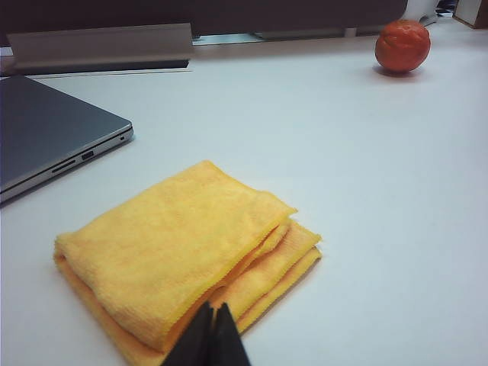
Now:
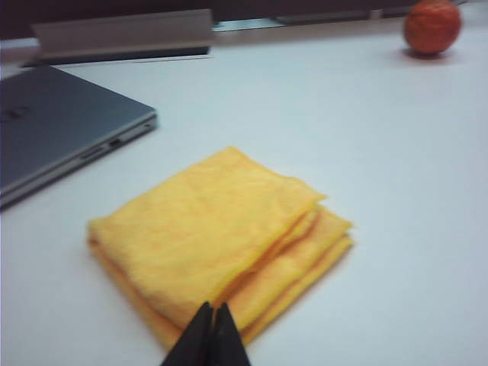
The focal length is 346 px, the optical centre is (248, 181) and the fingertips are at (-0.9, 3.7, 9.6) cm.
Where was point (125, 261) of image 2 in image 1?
[93, 277]
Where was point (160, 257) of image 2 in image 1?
[129, 273]
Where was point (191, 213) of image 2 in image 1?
[163, 227]
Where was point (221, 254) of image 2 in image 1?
[191, 269]
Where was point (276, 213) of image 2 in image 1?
[248, 227]
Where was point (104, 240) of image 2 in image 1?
[73, 256]
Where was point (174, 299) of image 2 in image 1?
[141, 316]
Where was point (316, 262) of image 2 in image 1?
[285, 275]
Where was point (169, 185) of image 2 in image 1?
[142, 199]
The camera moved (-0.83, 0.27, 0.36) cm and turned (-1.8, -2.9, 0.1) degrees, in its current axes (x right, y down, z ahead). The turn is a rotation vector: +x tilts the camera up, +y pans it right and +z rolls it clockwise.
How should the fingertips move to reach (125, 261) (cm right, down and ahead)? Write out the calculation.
Same point in image 1: (93, 277)
Lens distortion: small
With the camera's turn undone = (93, 277) rotated by (1.8, 2.9, -0.1) degrees = (115, 264)
Parallax in x = 115 - 125 = -10 px
Pixels from centre = 115 - 248 = -133 px
Depth = (focal length * move right - pixels from centre * move ahead) / parallax = (346 * (-0.83) - (-133) * 0.36) / (-10) = (-287.18 - (-47.88)) / (-10) = -239.3 / (-10) = 23.9 cm
Right of the camera: about -8.4 cm
Down from the camera: about 5.4 cm
Offset = (right, down, depth) - fingertips = (-8.4, 5.4, 23.9) - (-0.9, 3.7, 9.6) = (-7.5, 1.7, 14.3) cm
Would the fingertips close on that exact spot? no
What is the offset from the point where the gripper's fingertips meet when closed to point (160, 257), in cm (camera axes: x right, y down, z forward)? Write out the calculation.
Same point in image 1: (129, 273)
Lens distortion: small
With the camera's turn undone = (129, 273) rotated by (1.8, 2.9, -0.1) degrees = (149, 260)
Parallax in x = 149 - 160 = -11 px
Pixels from centre = 149 - 248 = -99 px
Depth = (focal length * move right - pixels from centre * move ahead) / parallax = (346 * (-0.83) - (-99) * 0.36) / (-11) = (-287.18 - (-35.64)) / (-11) = -251.54 / (-11) = 22.9 cm
Right of the camera = (x - centre x) * depth / focal length = (160 - 248) * 22.9 / 346 = -5.8 cm
Down from the camera = (y - centre y) * depth / focal length = (257 - 181) * 22.9 / 346 = 5.0 cm
Offset = (right, down, depth) - fingertips = (-5.8, 5.0, 22.9) - (-0.9, 3.7, 9.6) = (-4.9, 1.3, 13.3) cm
Would the fingertips close on that exact spot? no
